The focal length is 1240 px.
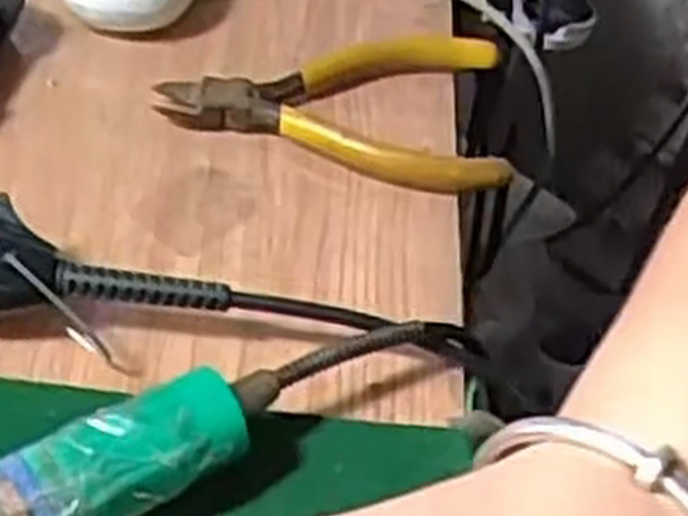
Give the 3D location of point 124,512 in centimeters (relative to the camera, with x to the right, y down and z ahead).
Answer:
(-5.3, 6.1, 29.1)

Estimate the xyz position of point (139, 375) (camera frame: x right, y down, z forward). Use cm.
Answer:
(-5.8, 3.4, 34.8)

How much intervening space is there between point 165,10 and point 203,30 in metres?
0.026

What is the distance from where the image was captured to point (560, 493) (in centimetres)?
19.0

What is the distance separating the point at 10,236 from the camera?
13.45 inches

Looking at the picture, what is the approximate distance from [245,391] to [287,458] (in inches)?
0.92

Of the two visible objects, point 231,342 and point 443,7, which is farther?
point 443,7

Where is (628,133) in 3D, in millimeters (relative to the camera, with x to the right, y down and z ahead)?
(344, -149, 1544)

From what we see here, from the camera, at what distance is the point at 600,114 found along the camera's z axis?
1.512 metres

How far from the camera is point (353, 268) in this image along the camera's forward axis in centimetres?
38.8

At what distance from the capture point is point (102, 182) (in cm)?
40.1

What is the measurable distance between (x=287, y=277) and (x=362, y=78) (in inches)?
4.20

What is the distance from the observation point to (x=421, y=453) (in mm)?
337

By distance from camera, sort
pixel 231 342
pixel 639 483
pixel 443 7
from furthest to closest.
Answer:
pixel 443 7 → pixel 231 342 → pixel 639 483

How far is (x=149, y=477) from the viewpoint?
0.292m

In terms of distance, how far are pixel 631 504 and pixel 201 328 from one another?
0.624 feet

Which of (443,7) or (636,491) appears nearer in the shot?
(636,491)

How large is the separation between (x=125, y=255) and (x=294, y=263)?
5.3cm

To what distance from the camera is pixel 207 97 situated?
431 millimetres

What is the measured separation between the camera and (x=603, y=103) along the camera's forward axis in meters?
1.500

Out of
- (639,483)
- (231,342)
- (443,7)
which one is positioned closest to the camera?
(639,483)

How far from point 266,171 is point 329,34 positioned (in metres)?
0.094
